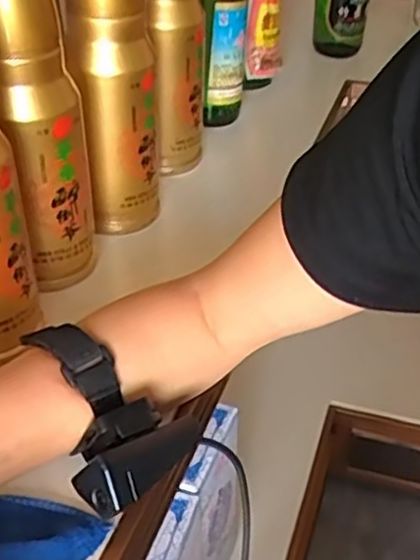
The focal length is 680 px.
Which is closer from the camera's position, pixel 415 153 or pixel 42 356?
pixel 415 153

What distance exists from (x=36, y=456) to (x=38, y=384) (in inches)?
1.48

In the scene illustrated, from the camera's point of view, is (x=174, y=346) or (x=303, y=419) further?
(x=303, y=419)

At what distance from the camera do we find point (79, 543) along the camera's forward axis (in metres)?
0.348

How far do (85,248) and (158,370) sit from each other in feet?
0.539

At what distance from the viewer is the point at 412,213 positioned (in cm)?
26.6

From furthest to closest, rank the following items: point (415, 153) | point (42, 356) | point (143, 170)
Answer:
point (143, 170), point (42, 356), point (415, 153)

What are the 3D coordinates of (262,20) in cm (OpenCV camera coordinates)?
(5.9, -28.6, 78.3)

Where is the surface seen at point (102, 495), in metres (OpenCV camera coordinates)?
(-0.054, 0.109, 0.342)

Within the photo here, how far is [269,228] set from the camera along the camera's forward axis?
13.98 inches

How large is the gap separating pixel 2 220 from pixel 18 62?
3.91 inches

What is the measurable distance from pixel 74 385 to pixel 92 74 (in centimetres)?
25.4

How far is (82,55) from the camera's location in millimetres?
506

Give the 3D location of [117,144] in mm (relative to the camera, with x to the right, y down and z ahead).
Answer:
(-69, -101, 536)

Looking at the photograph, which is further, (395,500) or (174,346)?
(395,500)

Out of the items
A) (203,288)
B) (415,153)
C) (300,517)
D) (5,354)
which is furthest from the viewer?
(300,517)

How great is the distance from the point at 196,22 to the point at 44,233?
23.9 centimetres

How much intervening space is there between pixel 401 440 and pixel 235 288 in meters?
0.861

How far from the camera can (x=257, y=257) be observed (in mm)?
364

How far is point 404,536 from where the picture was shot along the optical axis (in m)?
1.194

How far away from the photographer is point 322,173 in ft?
1.009

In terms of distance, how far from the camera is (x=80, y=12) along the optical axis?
1.629 feet

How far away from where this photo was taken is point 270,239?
1.157 feet
